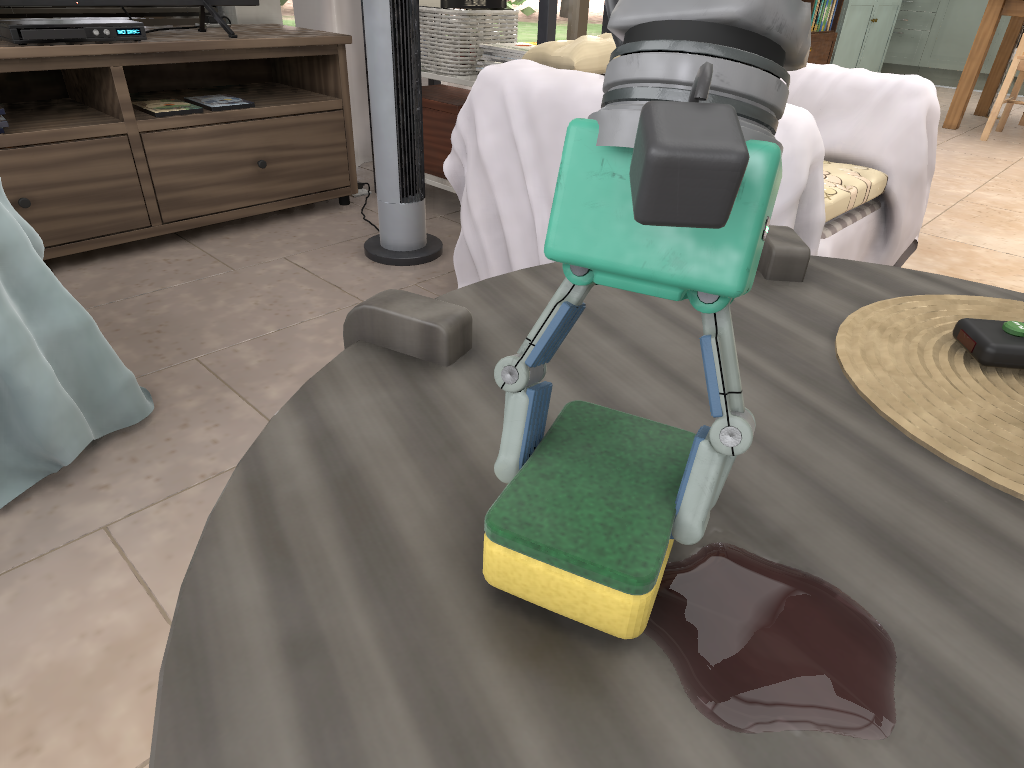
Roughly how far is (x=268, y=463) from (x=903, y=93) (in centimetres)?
178.3

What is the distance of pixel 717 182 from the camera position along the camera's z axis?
0.15m

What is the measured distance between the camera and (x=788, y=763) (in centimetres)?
20.8

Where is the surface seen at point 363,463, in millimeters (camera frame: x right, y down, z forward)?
(-74, 40, 326)

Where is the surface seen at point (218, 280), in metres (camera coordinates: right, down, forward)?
(-0.800, -0.282, 1.784)

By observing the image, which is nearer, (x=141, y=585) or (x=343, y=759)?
(x=343, y=759)

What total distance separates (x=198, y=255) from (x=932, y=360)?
195.4 cm

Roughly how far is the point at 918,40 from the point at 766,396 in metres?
7.27

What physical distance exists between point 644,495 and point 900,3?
702.7 cm

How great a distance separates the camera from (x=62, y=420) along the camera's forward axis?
103.0 cm

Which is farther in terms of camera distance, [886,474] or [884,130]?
[884,130]

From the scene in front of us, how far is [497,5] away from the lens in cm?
213.7

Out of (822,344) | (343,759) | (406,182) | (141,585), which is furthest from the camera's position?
(406,182)

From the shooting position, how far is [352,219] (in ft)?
7.39

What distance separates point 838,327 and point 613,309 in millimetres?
163

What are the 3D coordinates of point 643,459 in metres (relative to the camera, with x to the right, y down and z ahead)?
(0.054, 0.031, 0.271)

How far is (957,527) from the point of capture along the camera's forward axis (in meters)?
0.30

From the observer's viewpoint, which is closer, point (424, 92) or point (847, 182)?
point (847, 182)

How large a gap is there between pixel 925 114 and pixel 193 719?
1.88 meters

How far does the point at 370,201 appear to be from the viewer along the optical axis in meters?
2.43

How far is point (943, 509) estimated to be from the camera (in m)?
0.31

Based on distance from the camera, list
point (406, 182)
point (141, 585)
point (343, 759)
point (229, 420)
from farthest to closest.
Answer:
point (406, 182), point (229, 420), point (141, 585), point (343, 759)

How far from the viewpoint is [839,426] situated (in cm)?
36.9
